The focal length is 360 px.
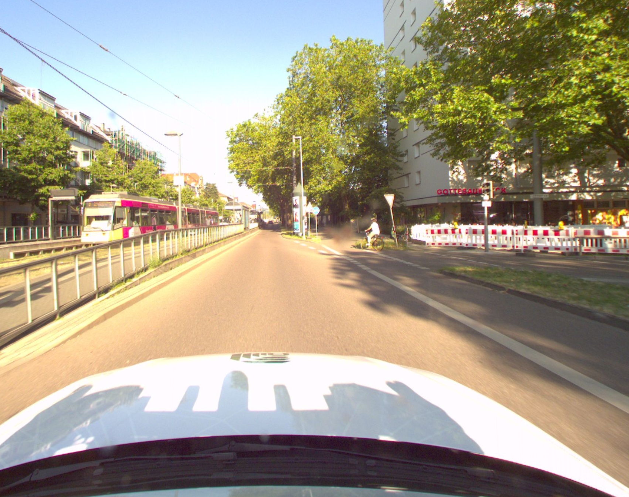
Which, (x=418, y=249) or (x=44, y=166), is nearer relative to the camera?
(x=418, y=249)

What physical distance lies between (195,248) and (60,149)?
92.6ft

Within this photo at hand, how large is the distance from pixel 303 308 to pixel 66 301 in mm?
4416

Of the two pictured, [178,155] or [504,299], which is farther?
[178,155]

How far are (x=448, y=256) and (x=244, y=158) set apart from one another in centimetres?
4056

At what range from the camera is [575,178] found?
32.8 meters

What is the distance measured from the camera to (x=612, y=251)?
16227 mm

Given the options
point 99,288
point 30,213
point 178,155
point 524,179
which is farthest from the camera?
point 30,213

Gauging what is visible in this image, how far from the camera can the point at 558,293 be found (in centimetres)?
790

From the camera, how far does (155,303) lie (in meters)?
6.89

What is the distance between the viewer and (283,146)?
43.3m

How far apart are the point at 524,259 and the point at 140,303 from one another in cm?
1446

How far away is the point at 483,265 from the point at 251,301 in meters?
9.30

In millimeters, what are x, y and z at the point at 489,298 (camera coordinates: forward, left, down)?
(7918, -3346, 937)

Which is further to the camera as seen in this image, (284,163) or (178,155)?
(284,163)

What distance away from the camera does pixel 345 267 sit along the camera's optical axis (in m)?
12.8

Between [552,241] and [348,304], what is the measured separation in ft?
55.1

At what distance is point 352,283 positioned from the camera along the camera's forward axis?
9567 mm

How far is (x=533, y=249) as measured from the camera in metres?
17.8

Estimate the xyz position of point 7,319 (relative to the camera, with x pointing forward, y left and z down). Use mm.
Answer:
(5042, 4832, 1124)

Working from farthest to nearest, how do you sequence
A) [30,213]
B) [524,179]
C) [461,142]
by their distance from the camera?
[30,213], [524,179], [461,142]

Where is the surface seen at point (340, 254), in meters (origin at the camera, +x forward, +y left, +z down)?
(17.98, -1.05, 0.27)

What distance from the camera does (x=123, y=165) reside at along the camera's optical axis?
5965 centimetres
